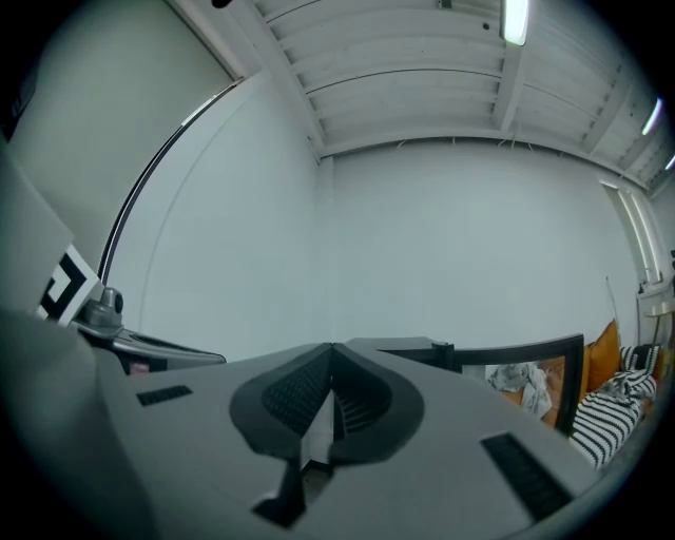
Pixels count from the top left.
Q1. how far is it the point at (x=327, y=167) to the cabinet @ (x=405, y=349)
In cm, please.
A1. 153 centimetres.

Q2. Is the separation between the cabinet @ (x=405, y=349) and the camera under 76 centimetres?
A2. Yes.

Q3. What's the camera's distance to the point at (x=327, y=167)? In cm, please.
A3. 135 centimetres.

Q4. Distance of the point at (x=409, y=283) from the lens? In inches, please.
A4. 36 inches.

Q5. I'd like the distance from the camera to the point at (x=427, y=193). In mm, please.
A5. 1022 millimetres.

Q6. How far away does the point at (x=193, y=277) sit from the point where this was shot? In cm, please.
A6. 39 centimetres.

